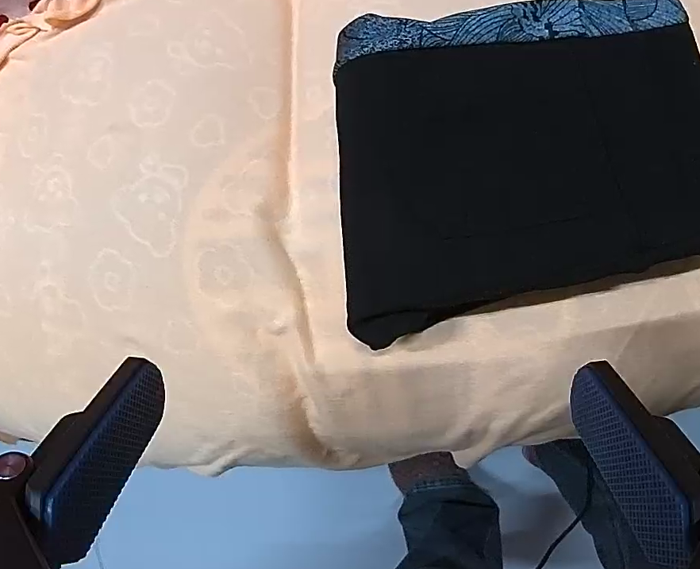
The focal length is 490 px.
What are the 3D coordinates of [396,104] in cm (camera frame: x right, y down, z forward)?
(2.9, -11.1, 28.8)

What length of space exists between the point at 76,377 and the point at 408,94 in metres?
0.368

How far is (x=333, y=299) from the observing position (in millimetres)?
378

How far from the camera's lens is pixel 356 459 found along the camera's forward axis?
1.390ft

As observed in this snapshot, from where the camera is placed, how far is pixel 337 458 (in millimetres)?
421

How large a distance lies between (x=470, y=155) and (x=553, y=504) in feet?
2.441

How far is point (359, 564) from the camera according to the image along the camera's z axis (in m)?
0.825

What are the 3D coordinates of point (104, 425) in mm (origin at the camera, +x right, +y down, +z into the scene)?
(-49, 30, 88)

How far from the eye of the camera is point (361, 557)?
0.825 meters

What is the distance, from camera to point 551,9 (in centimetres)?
28.3

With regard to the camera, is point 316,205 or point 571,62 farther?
point 316,205

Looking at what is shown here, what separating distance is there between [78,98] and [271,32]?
0.213 metres

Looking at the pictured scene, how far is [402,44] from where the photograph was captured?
0.944ft

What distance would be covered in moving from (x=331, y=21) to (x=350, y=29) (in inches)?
5.15

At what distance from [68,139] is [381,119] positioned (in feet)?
1.076

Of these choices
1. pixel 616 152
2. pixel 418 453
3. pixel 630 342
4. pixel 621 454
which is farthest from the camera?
pixel 418 453

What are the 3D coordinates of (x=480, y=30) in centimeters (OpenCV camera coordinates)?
(8.7, -16.6, 28.4)

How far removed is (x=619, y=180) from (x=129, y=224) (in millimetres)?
378

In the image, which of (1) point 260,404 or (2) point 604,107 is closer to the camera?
(2) point 604,107

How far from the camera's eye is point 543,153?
27.1cm

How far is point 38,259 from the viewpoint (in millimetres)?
398

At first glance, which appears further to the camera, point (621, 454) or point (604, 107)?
point (604, 107)

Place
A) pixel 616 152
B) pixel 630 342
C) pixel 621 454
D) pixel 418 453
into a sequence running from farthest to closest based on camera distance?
pixel 418 453, pixel 630 342, pixel 616 152, pixel 621 454
